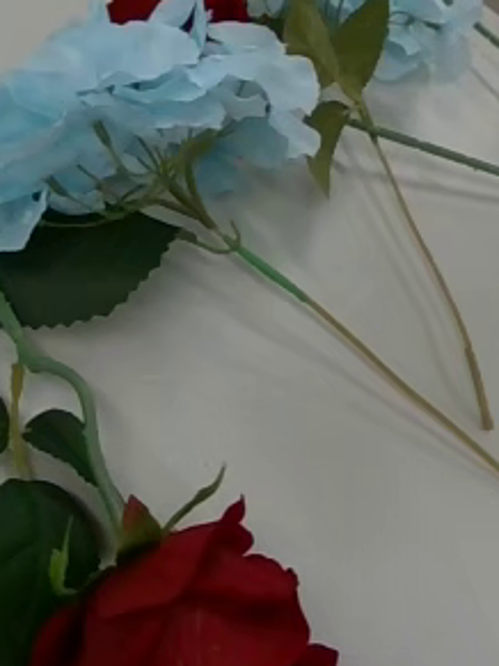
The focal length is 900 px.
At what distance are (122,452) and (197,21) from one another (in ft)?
0.551

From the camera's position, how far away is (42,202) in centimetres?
32.8

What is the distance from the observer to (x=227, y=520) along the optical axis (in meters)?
0.292

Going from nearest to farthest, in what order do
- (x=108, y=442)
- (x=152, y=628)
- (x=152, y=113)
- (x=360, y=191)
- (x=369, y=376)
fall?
1. (x=152, y=628)
2. (x=152, y=113)
3. (x=108, y=442)
4. (x=369, y=376)
5. (x=360, y=191)

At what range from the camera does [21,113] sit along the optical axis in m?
0.308

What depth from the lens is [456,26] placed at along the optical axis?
505 millimetres

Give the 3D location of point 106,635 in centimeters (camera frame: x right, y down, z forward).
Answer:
(-3.9, 8.1, 26.2)

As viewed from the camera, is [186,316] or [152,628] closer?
[152,628]

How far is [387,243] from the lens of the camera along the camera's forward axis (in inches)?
18.16

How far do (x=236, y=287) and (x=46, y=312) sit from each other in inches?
3.81

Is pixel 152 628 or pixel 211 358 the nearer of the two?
pixel 152 628

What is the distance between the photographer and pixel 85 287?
0.353 metres

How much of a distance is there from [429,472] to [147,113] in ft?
0.661

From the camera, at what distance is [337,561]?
363 mm

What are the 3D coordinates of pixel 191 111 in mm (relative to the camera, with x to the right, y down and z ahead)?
(-20, -78, 308)

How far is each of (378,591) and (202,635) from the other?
0.406ft

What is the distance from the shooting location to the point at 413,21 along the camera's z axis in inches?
19.66

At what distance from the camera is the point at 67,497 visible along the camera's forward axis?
31.8 cm

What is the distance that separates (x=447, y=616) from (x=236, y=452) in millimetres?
104

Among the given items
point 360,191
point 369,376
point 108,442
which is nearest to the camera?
point 108,442

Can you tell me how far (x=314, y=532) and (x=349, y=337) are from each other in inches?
3.62

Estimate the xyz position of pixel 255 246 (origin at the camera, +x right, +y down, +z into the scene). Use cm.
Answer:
(0.3, -4.2, 42.5)
